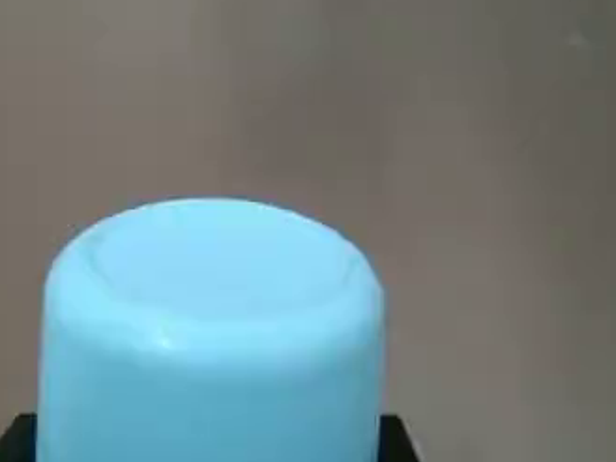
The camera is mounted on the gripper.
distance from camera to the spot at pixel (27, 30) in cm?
The depth is 38.3 cm.
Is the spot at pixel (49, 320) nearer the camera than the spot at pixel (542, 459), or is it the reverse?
The spot at pixel (49, 320), by the look of it.
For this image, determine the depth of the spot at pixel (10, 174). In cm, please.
The camera is 38.6 cm from the spot at pixel (10, 174).
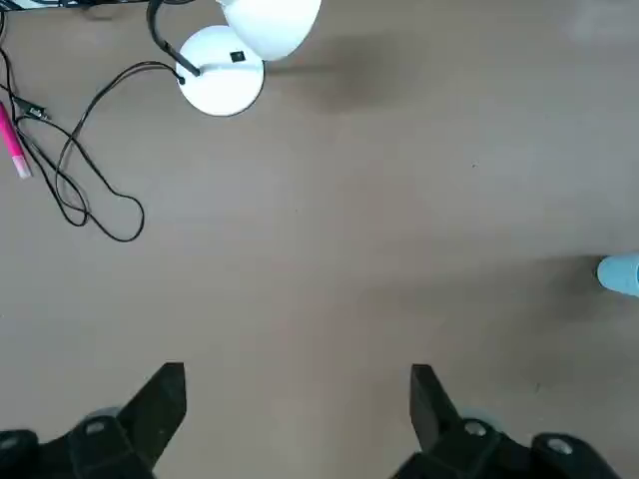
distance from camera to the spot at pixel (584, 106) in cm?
The depth is 62.2 cm.
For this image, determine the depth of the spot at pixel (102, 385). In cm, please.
The camera is 66.9 cm from the spot at pixel (102, 385).
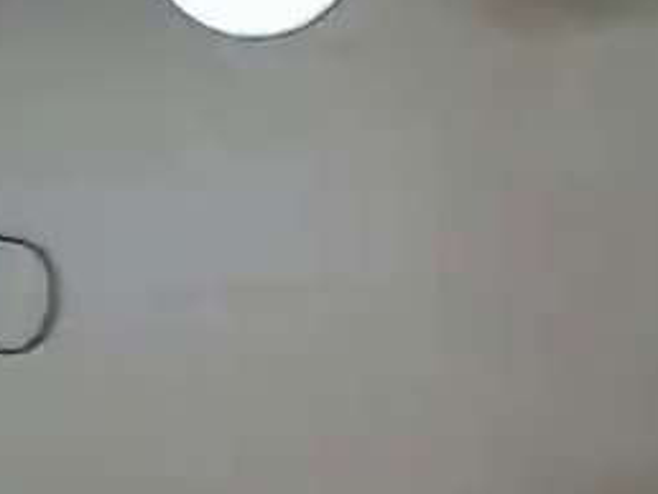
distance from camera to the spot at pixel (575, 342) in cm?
The depth is 62.5 cm.
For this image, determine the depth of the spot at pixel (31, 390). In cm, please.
The camera is 68.6 cm from the spot at pixel (31, 390).
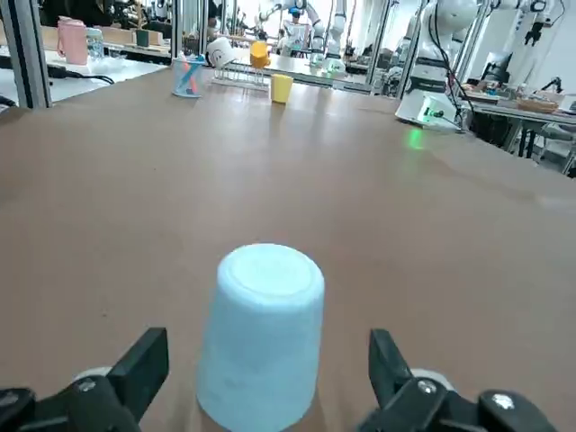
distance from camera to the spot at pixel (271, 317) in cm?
The depth is 16.2 cm.
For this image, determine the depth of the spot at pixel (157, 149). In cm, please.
The camera is 57.1 cm from the spot at pixel (157, 149).
